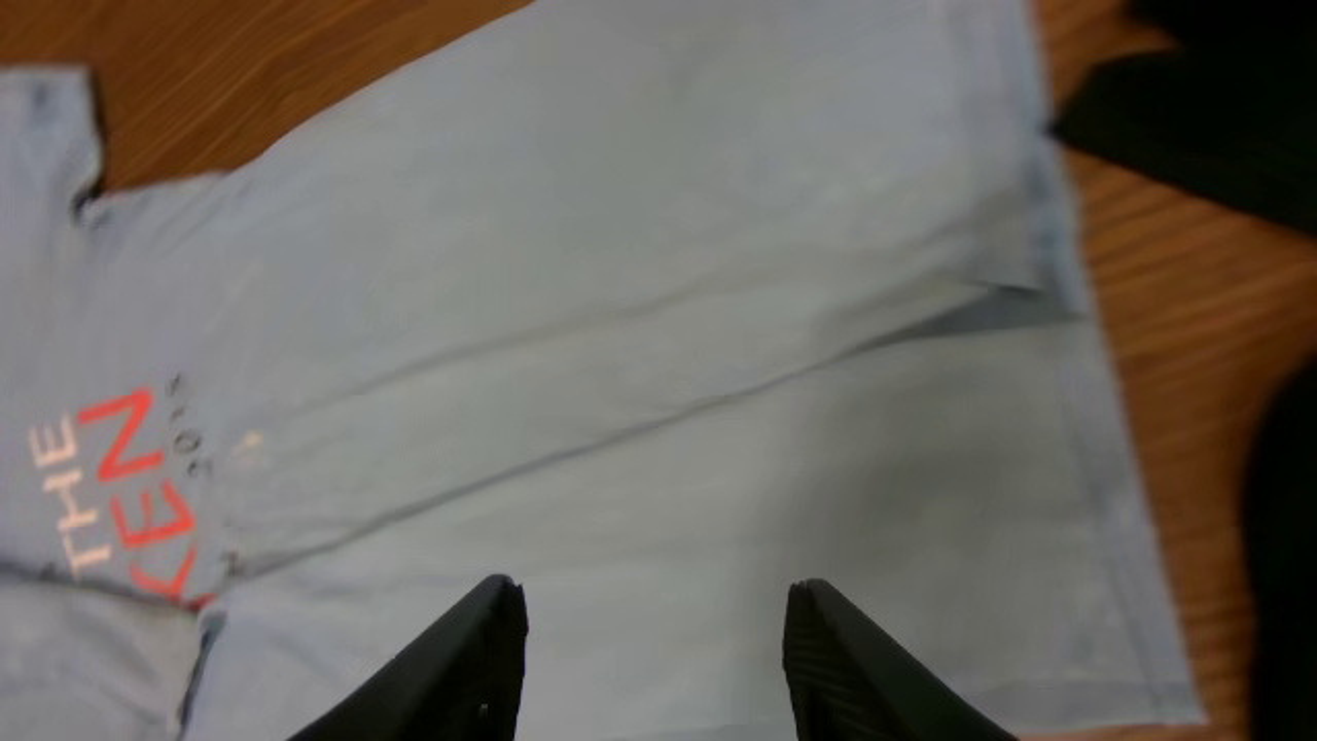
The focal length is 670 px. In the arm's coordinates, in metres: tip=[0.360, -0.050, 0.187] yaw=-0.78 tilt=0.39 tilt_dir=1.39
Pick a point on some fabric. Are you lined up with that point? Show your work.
Fabric: at (620, 330)
Where the gripper would land: (759, 403)
Error right in the image: about -0.062 m
Error up in the image: about 0.030 m
Image right, in the arm's axes = (cos(yaw), sin(yaw)) = (cos(-0.78), sin(-0.78)) = (0.711, -0.703)
Image up, in the arm's axes = (-sin(yaw), cos(yaw)) = (0.703, 0.711)
Move = error right * image right + error up * image up = -0.062 * (0.711, -0.703) + 0.030 * (0.703, 0.711) = (-0.023, 0.065) m
Target = tip + move = (0.360, -0.050) + (-0.023, 0.065) = (0.337, 0.015) m
Length of the move = sqrt((-0.023)^2 + 0.065^2) = 0.069 m
Lined up (within 0.02 m)? 0.069 >= 0.02, so no
